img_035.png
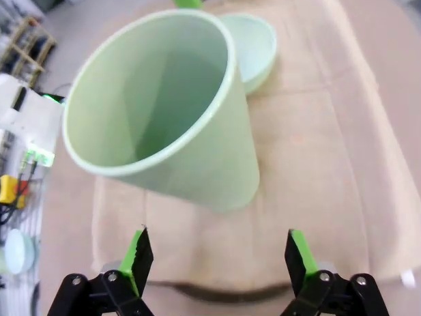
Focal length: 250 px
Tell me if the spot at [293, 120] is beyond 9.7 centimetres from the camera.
Yes
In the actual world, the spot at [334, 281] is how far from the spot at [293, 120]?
Approximately 17.3 centimetres
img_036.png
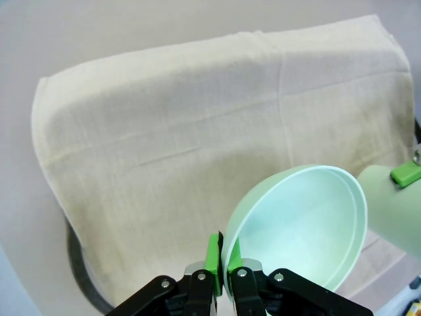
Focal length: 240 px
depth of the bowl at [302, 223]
Approximately 15.8 centimetres
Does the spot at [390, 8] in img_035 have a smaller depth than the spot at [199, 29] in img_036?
No
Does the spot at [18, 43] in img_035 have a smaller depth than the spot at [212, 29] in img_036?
No
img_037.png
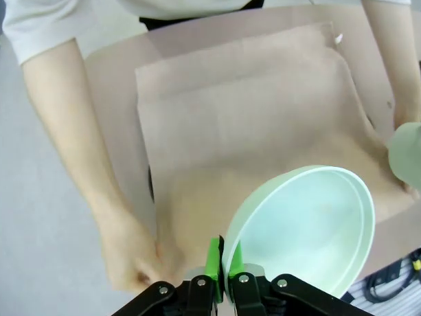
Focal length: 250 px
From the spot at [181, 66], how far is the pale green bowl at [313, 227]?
Approximately 37.0 centimetres
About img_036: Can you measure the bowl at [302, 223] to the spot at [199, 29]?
Approximately 18.1 centimetres
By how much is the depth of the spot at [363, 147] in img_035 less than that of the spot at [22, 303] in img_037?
92.6 centimetres
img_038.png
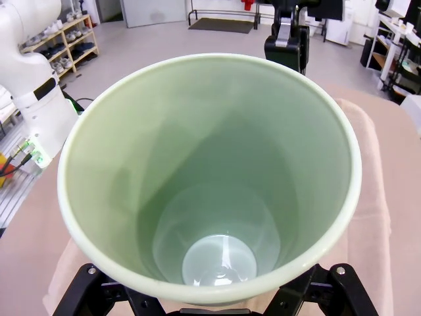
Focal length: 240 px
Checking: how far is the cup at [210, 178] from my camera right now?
Approximately 14.8 centimetres
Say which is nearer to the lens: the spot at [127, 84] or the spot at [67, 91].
The spot at [127, 84]
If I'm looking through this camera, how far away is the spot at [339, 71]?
Approximately 222.9 centimetres
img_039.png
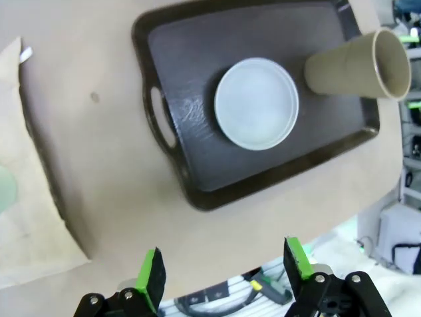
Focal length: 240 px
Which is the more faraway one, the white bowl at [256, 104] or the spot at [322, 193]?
The spot at [322, 193]
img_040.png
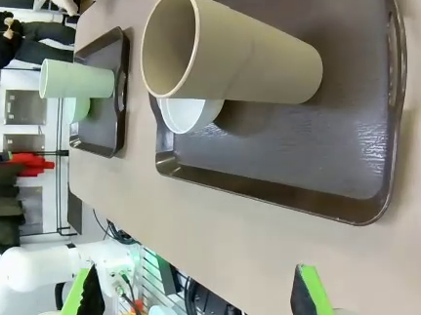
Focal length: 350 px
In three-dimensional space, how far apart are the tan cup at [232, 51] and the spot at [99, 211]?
Approximately 71.6 centimetres
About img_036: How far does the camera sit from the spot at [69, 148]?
Approximately 17.1 centimetres
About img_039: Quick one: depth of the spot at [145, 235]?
Approximately 35.3 centimetres
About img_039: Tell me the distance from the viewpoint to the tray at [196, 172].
Approximately 36.0 centimetres
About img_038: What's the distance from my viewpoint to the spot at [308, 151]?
Approximately 10.0 centimetres
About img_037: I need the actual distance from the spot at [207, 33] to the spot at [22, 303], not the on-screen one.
Approximately 189.4 centimetres
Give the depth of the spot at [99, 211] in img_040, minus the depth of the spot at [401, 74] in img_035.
64.8 centimetres
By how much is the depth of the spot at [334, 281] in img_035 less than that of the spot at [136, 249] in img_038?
2.3 centimetres
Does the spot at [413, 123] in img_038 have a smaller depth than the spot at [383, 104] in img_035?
No
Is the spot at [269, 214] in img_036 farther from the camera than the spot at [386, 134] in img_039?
No
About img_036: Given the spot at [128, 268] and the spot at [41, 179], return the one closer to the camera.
The spot at [41, 179]
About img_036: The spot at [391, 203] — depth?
Approximately 17.8 centimetres
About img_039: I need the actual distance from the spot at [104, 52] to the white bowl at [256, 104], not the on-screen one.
Approximately 23.0 centimetres
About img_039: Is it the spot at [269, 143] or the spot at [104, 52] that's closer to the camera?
The spot at [104, 52]
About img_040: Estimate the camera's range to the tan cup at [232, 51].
Approximately 24.7 centimetres
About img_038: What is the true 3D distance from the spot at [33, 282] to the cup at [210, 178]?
Approximately 23.9 centimetres
